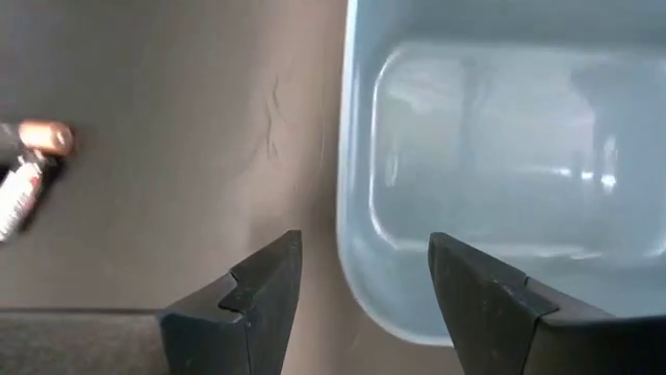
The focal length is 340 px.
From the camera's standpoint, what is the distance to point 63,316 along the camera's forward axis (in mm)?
35

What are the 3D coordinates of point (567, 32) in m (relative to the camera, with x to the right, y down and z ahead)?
(0.129, -0.088, 0.186)

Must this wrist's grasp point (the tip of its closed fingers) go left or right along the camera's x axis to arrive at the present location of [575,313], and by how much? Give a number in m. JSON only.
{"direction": "right", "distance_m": 0.033}

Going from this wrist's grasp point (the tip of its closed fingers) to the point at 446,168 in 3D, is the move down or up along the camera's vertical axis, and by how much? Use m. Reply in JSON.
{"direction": "up", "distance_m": 0.032}

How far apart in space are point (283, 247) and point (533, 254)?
0.523ft

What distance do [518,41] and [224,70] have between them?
165mm

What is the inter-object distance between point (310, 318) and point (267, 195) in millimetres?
74

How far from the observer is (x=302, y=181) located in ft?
0.626

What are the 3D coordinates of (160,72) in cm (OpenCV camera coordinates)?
(-9.9, -6.7, 18.9)

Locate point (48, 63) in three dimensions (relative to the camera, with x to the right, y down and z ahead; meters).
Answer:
(-0.162, -0.072, 0.188)

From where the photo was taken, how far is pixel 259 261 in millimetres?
80

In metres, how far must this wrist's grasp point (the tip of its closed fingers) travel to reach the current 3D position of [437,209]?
0.089

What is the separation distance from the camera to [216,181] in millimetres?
191

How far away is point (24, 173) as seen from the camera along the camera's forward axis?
17.5cm

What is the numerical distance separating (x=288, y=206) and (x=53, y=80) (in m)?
0.151

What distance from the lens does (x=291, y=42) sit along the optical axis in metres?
0.189

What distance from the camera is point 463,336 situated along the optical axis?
0.083 meters

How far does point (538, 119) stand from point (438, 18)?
79mm

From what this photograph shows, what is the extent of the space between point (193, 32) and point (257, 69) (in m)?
0.042

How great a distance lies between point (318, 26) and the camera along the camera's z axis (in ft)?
0.621

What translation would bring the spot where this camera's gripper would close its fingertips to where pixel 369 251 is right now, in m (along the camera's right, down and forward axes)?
(0.008, 0.014, 0.074)

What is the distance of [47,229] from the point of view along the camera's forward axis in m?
0.189
